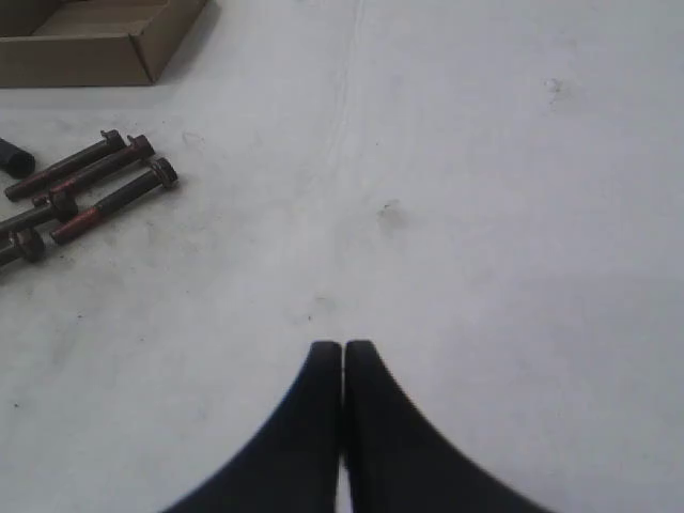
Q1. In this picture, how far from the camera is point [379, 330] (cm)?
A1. 23.4 centimeters

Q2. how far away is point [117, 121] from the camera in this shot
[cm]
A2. 35.5 centimeters

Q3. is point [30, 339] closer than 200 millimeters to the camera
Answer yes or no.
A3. No

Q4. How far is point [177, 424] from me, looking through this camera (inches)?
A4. 8.4 inches

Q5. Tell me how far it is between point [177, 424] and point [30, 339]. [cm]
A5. 9.0 centimeters

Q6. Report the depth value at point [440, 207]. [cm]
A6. 27.9 centimeters

